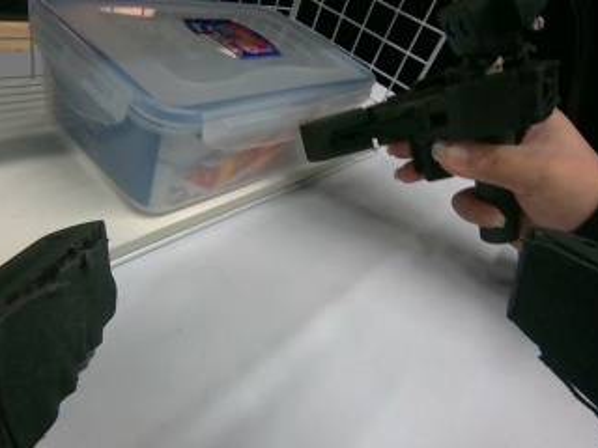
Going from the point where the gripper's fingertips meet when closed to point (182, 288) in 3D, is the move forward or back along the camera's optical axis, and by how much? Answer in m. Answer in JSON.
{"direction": "forward", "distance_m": 0.093}

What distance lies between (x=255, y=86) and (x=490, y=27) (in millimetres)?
133

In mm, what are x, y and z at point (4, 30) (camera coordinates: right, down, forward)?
(-232, -152, 302)

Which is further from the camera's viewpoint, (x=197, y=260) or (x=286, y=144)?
(x=286, y=144)

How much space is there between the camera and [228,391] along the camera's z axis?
175 mm

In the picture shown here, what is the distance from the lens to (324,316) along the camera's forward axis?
0.227 m

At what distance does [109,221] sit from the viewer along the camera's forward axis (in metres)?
0.202

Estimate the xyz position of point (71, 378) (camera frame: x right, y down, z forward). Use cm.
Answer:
(-4.1, 2.8, 6.9)

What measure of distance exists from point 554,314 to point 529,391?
200mm

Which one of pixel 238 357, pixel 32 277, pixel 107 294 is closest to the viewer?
pixel 32 277

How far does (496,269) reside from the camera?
325 mm

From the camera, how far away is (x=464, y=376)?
0.233 meters

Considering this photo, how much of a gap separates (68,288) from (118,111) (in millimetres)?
139

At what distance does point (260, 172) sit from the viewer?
26.6 centimetres

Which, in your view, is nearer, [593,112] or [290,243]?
[290,243]

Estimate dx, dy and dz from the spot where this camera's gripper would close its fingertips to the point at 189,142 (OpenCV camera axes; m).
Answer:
(-0.055, -0.041, 0.079)

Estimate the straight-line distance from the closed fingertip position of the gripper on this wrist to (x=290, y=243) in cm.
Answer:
14.9

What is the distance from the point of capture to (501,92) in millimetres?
210

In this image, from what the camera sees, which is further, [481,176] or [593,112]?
[593,112]

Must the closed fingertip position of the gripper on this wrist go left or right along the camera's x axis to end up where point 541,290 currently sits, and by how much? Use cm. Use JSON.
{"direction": "right", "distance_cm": 4.5}

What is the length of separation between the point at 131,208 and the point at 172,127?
61 mm

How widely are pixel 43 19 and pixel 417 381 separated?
0.270 meters

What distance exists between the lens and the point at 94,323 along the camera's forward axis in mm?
77

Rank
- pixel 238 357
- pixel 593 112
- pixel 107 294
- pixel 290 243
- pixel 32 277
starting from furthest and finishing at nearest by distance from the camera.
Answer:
1. pixel 593 112
2. pixel 290 243
3. pixel 238 357
4. pixel 107 294
5. pixel 32 277

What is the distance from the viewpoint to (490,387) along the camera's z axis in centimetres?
23.4

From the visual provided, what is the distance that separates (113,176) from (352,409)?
6.69 inches

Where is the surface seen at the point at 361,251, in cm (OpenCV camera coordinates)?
(4.2, 1.9, 28.2)
